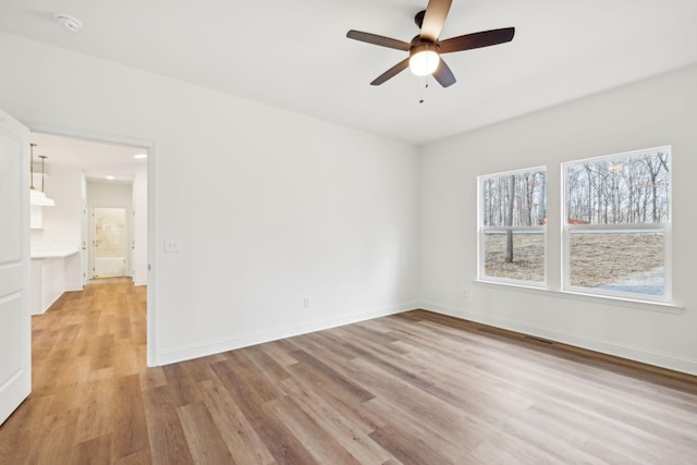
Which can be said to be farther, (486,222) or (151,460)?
(486,222)

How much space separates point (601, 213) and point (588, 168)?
0.55 m

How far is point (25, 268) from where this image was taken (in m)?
2.36

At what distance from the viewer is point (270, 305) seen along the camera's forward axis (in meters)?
3.68

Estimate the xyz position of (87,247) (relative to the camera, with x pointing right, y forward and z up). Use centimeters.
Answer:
(-696, 816, -41)

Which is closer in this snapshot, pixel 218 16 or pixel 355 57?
pixel 218 16

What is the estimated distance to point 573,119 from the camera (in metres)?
3.52

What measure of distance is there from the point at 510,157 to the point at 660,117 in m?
1.43

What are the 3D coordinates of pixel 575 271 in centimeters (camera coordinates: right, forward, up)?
(266, 359, -46)

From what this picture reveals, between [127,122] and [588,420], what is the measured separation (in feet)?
14.5

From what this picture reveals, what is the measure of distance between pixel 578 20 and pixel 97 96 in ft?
12.8

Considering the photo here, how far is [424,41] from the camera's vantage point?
2.10m

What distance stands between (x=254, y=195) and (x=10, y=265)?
201 cm

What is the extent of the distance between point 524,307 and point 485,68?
291 cm

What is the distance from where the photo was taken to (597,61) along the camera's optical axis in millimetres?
2711

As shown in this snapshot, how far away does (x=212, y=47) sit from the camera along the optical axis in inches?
100.0

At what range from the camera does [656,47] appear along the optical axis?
98.5 inches

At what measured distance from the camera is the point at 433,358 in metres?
3.15

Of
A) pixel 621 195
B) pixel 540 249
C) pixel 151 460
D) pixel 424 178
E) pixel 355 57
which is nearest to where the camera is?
pixel 151 460

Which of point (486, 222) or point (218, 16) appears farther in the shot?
point (486, 222)

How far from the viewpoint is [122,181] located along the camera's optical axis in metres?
8.88

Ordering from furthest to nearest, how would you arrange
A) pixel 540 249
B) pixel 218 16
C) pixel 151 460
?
pixel 540 249 > pixel 218 16 > pixel 151 460

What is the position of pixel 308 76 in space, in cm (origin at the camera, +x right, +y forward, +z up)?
(-39, 300, 153)
